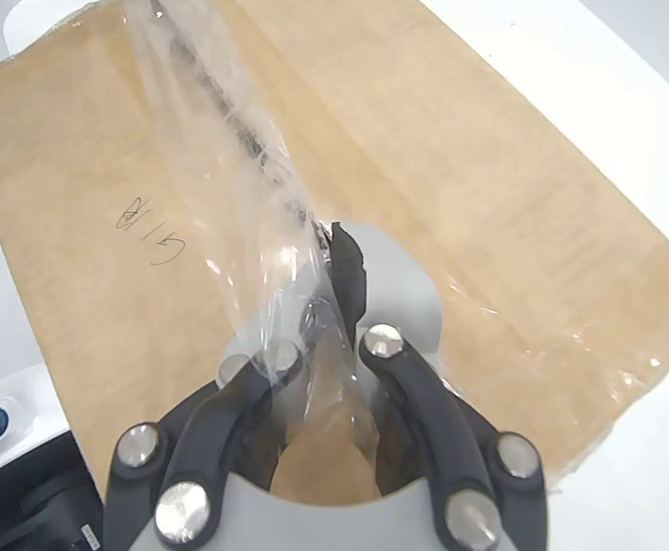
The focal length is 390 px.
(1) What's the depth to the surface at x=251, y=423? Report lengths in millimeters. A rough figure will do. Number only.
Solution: 77
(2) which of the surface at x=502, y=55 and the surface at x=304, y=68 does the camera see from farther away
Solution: surface at x=502, y=55
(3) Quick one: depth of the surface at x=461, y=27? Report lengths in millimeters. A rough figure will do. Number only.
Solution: 392
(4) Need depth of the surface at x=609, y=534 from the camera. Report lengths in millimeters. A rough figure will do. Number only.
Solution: 268
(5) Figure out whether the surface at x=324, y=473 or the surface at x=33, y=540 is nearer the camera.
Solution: surface at x=324, y=473
